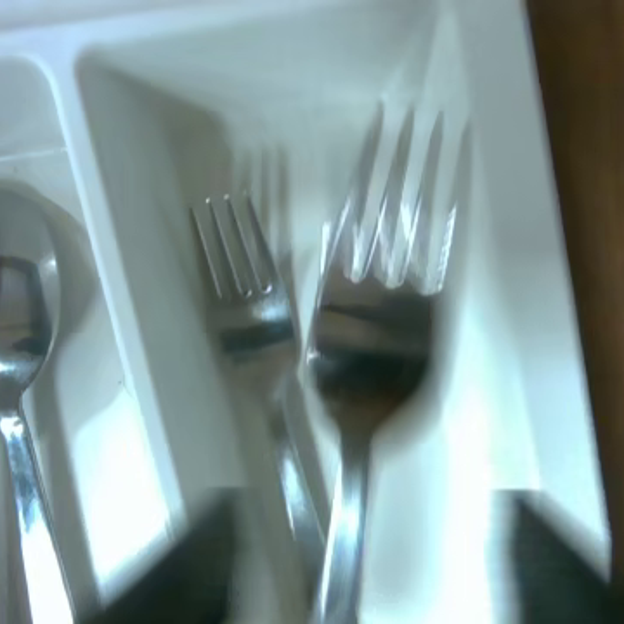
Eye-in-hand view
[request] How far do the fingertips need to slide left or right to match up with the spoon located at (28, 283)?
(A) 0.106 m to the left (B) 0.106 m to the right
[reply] A
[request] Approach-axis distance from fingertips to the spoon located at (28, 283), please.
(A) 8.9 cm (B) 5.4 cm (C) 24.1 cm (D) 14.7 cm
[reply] A
